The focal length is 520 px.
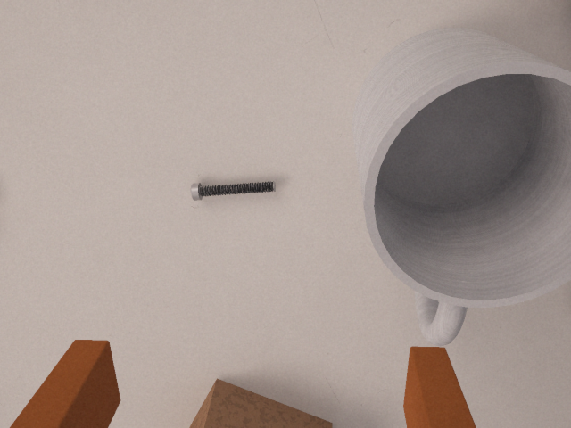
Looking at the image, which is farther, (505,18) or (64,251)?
(64,251)

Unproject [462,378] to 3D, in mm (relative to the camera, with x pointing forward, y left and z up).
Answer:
(280, -96, -90)

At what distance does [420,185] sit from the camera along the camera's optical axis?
0.748ft

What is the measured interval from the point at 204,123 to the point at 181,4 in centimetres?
4.8

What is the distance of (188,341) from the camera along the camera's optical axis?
0.921 feet

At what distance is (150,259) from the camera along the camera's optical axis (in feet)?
0.851

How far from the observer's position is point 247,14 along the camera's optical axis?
20.6cm

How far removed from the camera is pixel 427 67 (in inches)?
6.16

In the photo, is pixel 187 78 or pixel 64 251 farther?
pixel 64 251

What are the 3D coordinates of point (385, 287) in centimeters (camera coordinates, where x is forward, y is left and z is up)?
(25.7, -5.0, -3.7)

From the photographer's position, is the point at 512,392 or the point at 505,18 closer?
the point at 505,18

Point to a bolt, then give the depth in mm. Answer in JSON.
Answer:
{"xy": [230, 189], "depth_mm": 234}

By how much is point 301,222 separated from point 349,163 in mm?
37

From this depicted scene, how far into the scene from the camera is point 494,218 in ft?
0.678

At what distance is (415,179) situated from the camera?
227mm

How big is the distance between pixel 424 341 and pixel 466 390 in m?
0.043

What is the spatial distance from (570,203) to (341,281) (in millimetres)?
115

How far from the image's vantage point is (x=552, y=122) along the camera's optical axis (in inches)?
7.56
